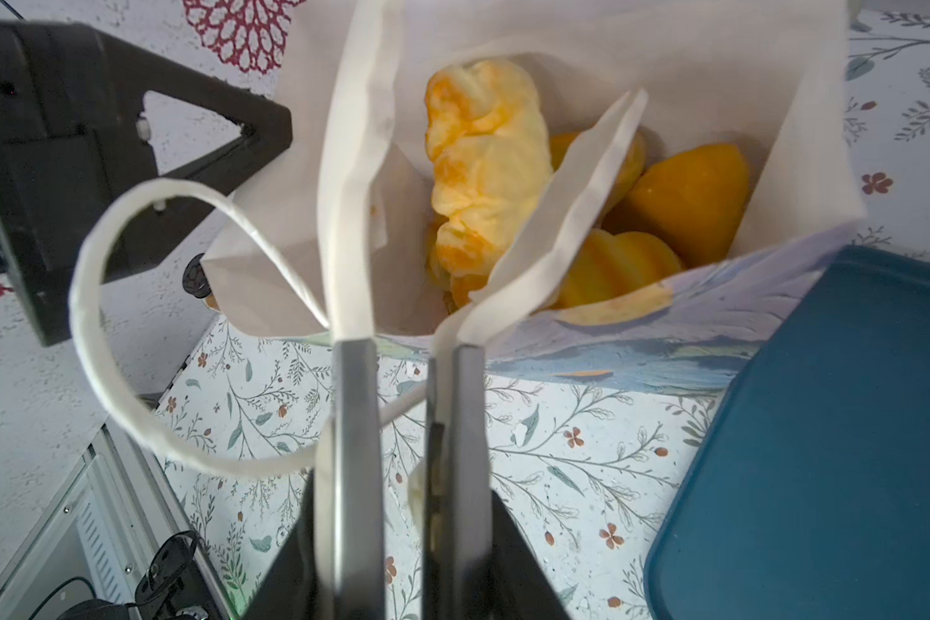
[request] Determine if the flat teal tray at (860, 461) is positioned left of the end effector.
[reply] No
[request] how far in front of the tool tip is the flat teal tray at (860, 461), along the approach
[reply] About 11.1 cm along the axis.
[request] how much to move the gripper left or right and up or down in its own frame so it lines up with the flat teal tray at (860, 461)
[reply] Move the gripper 26.8 cm right and 11.9 cm down.
